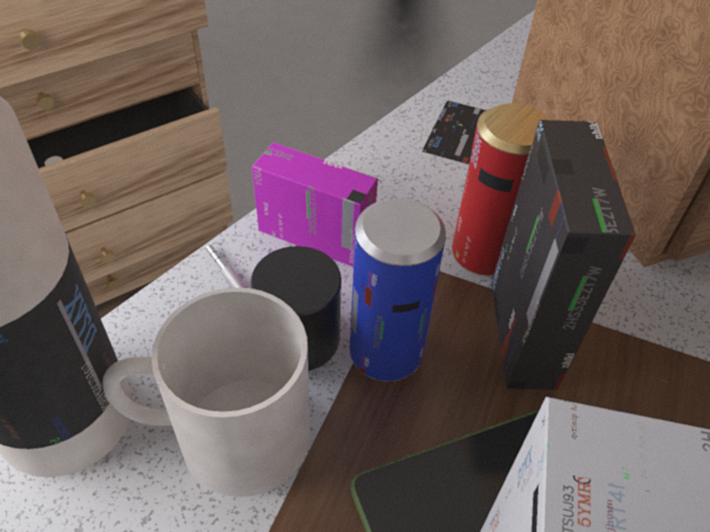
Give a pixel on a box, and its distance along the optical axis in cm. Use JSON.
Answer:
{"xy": [311, 200], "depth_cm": 52.1}

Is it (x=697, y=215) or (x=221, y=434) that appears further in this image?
(x=697, y=215)

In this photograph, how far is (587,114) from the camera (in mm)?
585

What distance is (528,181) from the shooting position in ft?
1.47

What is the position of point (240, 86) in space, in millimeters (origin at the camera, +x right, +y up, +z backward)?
(-348, 549, -2121)

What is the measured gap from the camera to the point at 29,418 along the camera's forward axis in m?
0.38

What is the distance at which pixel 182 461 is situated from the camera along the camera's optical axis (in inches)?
17.57

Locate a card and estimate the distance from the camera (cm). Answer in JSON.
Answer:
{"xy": [453, 132], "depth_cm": 66.9}

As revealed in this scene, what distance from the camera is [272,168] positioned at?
0.52 meters

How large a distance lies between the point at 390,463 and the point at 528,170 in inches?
8.16

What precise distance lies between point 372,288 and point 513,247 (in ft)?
0.41

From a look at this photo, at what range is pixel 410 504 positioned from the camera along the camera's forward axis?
1.392ft

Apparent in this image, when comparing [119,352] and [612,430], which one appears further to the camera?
[119,352]

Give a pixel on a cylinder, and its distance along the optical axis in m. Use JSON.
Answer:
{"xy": [306, 294], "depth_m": 0.449}

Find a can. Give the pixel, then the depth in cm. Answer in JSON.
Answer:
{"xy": [394, 286], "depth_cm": 40.4}

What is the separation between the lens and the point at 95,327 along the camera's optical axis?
1.287 feet

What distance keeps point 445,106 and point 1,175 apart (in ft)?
1.61

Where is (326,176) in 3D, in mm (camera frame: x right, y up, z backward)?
(-22, 67, -519)

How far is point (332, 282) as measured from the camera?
45.6 centimetres

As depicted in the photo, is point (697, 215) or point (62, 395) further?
point (697, 215)

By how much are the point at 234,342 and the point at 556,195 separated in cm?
21.7
